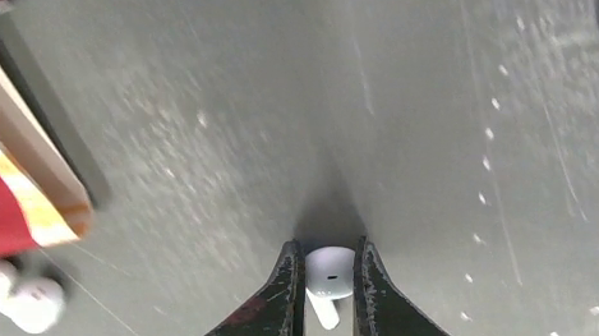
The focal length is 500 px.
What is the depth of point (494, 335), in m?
0.166
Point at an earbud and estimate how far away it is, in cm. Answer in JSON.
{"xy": [330, 272], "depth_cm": 11.7}
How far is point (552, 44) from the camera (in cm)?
12.2
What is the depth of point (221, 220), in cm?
15.0
